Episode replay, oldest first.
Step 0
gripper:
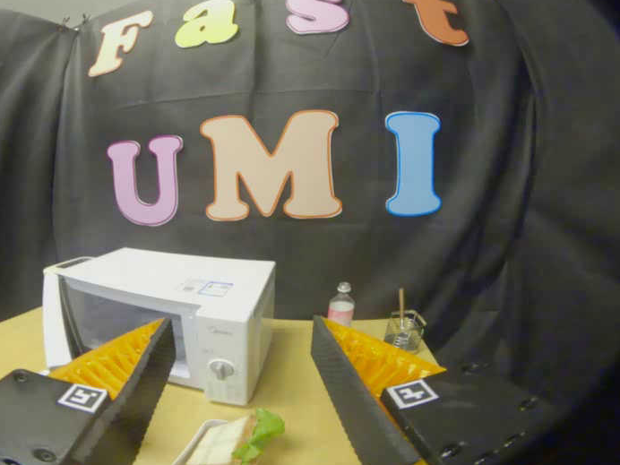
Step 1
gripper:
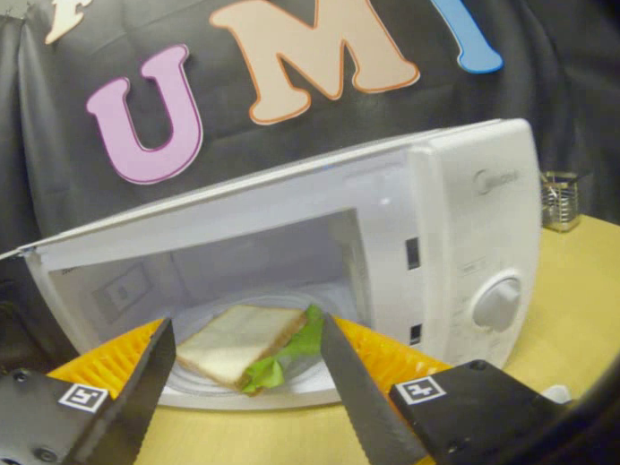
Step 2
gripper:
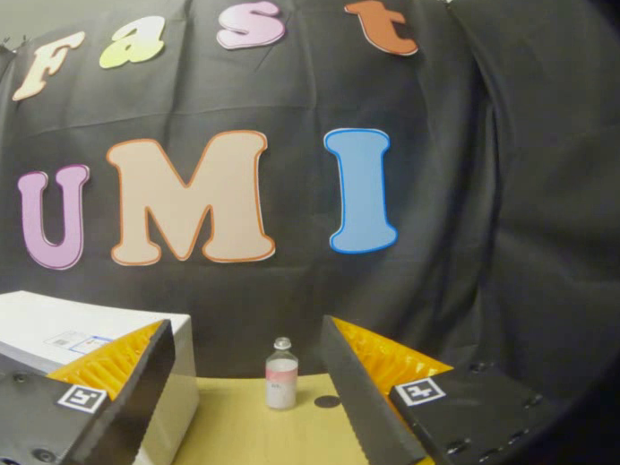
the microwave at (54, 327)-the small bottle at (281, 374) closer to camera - the microwave
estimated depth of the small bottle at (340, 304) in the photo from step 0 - 0.649 metres
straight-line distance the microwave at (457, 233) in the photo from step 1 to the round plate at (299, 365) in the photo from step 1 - 0.205 metres
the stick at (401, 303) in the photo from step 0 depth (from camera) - 0.691 metres
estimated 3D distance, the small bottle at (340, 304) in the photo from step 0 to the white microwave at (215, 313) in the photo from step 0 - 0.348 metres
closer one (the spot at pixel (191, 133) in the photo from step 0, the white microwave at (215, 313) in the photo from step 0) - the white microwave at (215, 313) in the photo from step 0
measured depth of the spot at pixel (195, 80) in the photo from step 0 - 0.673 metres
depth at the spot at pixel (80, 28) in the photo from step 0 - 0.618 metres
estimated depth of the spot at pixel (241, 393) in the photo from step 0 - 0.401 metres
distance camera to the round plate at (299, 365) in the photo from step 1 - 0.258 metres
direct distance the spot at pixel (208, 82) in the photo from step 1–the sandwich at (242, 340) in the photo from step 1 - 0.511 metres
